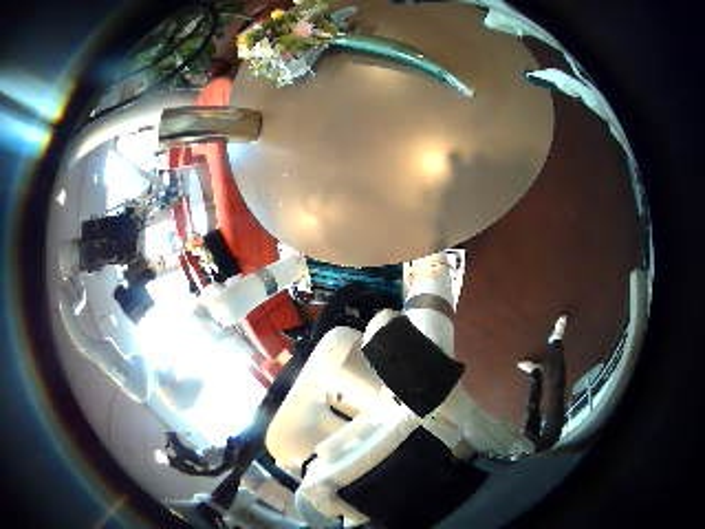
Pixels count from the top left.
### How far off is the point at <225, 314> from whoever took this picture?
13.5 in

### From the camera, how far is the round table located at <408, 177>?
9.7 in

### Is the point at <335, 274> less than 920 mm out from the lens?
yes

